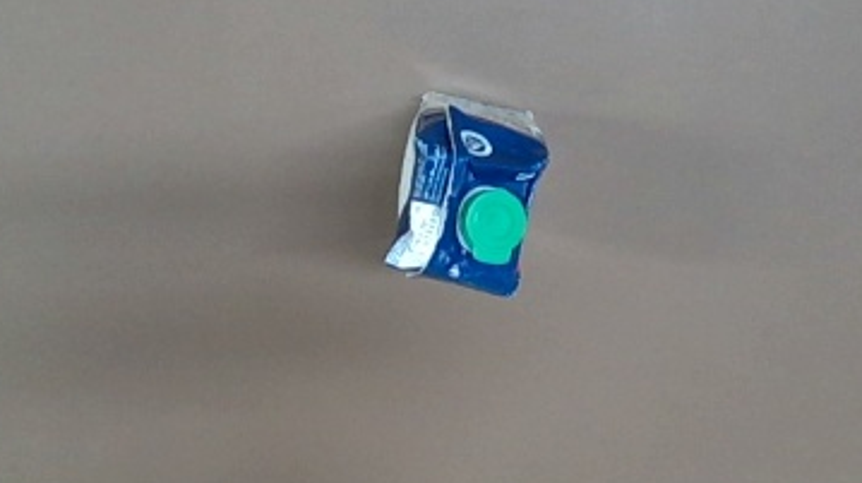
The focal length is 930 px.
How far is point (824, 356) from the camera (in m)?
0.66
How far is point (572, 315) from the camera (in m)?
0.66
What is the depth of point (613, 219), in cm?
64.3
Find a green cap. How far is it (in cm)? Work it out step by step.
Pixel: (491, 219)
Endpoints: (493, 188), (493, 263)
Apparent span = 263 - 188 = 75 px
Actual span ~ 3.5 cm
Distance = focal length * actual span / apparent span = 930 * 3.5 / 75 = 43.4 cm
